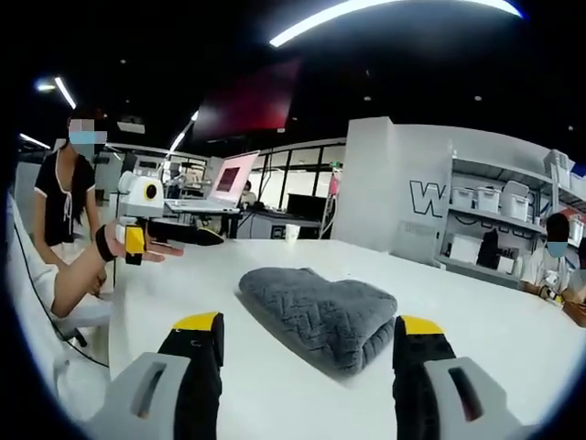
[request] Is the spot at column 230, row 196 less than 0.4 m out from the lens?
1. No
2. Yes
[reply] 1
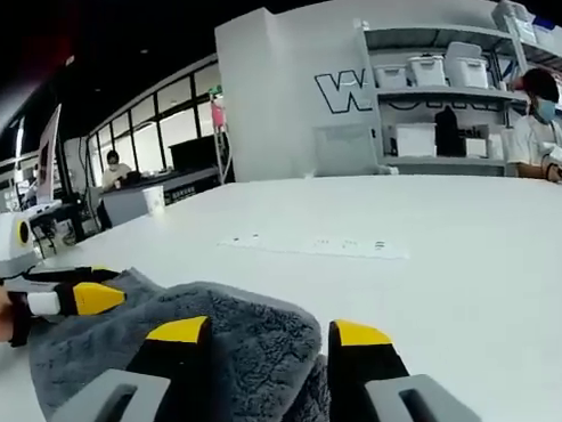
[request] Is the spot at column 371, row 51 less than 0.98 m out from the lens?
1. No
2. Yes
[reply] 1
